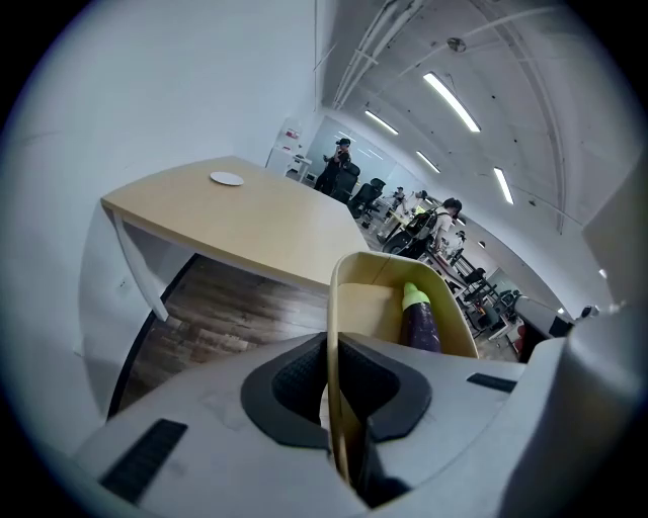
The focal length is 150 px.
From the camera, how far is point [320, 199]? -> ~39.6 inches
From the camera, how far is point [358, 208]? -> ~114.3 inches
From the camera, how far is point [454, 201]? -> ~57.6 inches
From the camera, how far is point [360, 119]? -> ~151.9 inches
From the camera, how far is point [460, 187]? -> ~157.6 inches
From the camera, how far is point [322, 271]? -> ~16.7 inches
